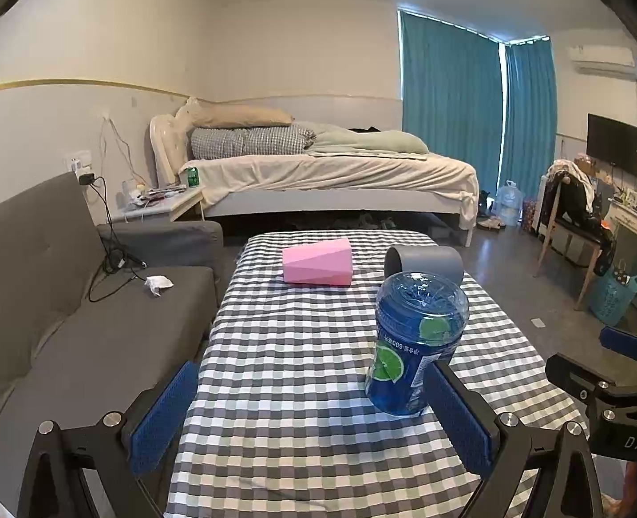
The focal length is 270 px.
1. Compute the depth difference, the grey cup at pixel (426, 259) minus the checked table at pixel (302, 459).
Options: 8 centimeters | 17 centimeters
17 centimeters
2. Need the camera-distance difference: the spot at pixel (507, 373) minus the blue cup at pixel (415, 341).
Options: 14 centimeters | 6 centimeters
6 centimeters
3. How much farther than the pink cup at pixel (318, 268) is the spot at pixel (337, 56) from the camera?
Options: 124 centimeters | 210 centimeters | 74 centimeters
210 centimeters
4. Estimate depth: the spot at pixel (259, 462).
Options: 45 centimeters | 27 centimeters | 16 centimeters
16 centimeters
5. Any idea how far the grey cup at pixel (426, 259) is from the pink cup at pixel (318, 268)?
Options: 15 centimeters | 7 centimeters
15 centimeters
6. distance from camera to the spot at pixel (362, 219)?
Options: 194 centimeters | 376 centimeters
194 centimeters
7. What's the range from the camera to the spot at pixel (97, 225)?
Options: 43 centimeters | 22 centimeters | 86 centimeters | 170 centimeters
86 centimeters
